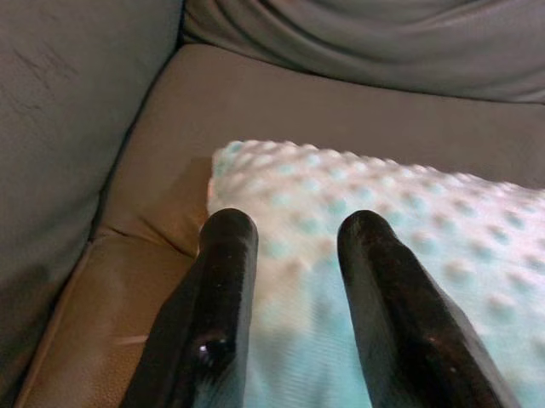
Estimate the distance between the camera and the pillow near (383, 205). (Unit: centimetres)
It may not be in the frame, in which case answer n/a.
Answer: Roughly 17.3 cm.
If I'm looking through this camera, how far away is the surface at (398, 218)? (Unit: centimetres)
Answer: Its depth is about 16.5 cm.
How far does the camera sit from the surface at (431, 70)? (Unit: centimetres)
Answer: Depth: 42.9 cm.
